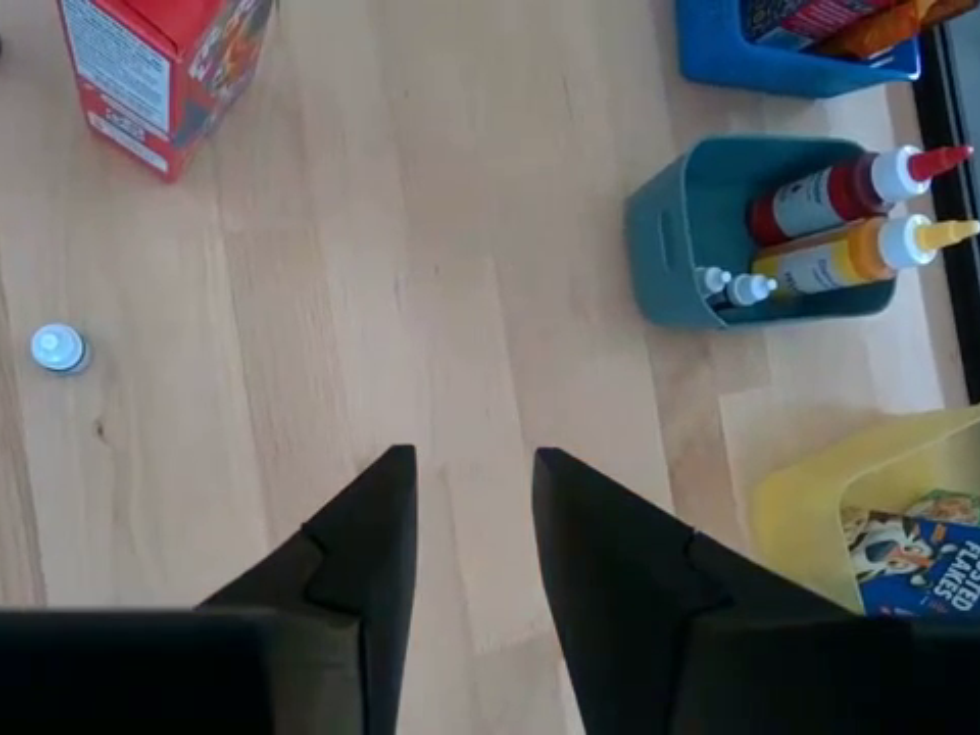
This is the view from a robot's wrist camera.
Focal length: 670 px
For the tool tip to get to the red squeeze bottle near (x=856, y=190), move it 22.9 cm right, 1.7 cm up and 27.8 cm forward.
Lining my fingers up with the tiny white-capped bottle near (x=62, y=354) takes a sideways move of 14.9 cm left.
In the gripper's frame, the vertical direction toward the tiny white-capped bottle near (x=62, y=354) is down.
